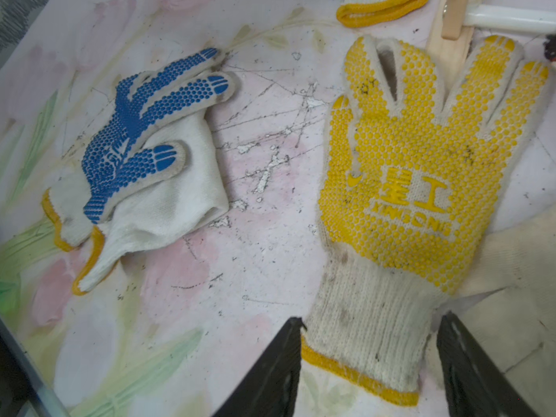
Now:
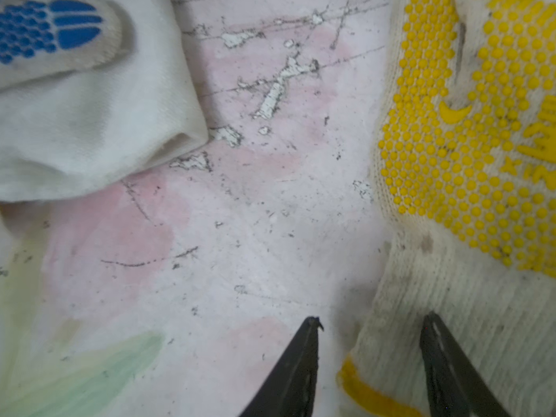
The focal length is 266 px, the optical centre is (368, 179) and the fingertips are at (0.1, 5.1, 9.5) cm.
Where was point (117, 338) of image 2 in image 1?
[178, 333]
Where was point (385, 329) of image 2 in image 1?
[321, 313]
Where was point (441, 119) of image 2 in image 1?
[347, 184]
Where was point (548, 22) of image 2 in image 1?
[387, 129]
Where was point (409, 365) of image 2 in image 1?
[334, 334]
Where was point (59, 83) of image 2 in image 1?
[155, 187]
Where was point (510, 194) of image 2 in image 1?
[373, 223]
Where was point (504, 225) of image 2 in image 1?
[372, 241]
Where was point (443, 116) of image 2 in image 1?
[348, 182]
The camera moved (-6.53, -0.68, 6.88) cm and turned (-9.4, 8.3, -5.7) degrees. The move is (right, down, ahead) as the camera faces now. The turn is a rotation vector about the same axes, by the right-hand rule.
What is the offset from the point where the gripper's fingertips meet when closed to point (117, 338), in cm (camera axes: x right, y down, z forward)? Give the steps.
Same point in image 1: (178, 333)
Lens distortion: small, but non-square pixels can throw off triangulation
Depth ≈ 11.7 cm
Right of the camera ≈ -11.1 cm
Down from the camera ≈ 6.5 cm
From the fingertips = (right, down, depth) − fingertips = (-11.1, 6.5, 11.7) − (0.1, 5.1, 9.5) = (-11.2, 1.4, 2.2) cm
Between the fingers? no
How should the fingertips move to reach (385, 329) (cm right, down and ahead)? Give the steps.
Same point in image 1: (321, 313)
Lens distortion: small
Without the rotation = (321, 313) rotated by (9.4, -8.3, 5.7) degrees = (274, 259)
Shift in x = 274 − 385 = -111 px
Pixels from centre = 274 − 368 = -94 px
Depth = (focal length × move right − pixels from centre × move ahead) / shift = (266 × (-6.53) − (-94) × 6.88) / (-111) = (-1736.98 − (-646.72)) / (-111) = -1090.26 / (-111) = 9.8 cm
Right of the camera ≈ 0.7 cm
Down from the camera ≈ 5.2 cm
From the fingertips = (right, down, depth) − fingertips = (0.7, 5.2, 9.8) − (0.1, 5.1, 9.5) = (0.6, 0.1, 0.3) cm
Between the fingers? yes
